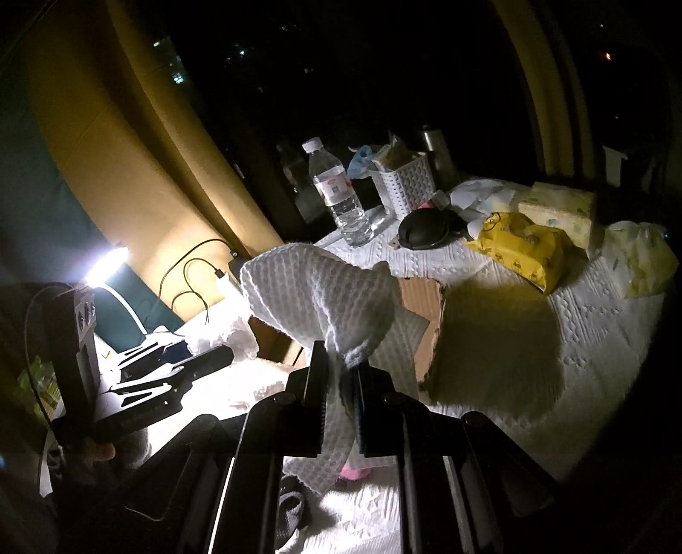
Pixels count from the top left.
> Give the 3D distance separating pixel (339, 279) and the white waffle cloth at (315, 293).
1.4 cm.
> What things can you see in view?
I can see a white textured cloth, a clear water bottle, a white woven basket, a yellow pack, a black pouch, a piece of cardboard, a lit lamp, cables, curtains and another black gripper.
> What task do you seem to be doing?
Picking up or handling a cloth
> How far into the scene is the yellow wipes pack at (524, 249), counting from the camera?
26.9 cm.
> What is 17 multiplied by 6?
17 multiplied by 6 is 102.
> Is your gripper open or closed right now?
It is mostly closed, with its jaws pinching something between them.
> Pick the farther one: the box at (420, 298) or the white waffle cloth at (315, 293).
The box.
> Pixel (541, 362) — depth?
21.1 cm.
